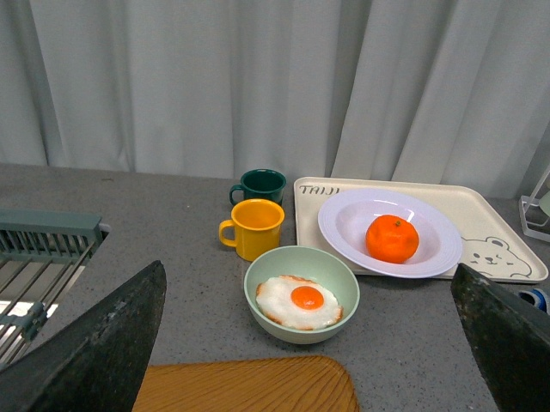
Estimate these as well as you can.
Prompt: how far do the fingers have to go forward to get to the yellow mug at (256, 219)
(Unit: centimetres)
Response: Around 37.5 cm

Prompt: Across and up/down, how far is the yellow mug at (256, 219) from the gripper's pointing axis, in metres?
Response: Left 0.037 m / down 0.210 m

